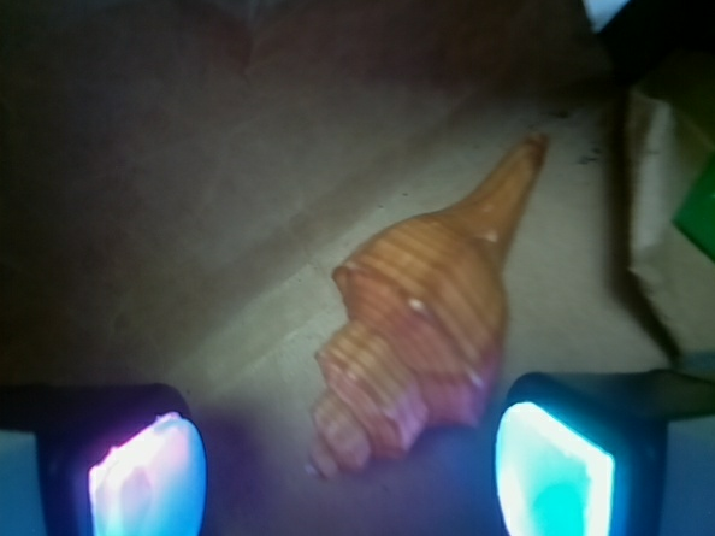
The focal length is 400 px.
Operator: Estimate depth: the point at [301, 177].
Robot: Roughly 8.8 cm
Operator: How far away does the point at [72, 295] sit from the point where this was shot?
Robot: Roughly 7.3 cm
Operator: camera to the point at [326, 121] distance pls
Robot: Roughly 8.5 cm
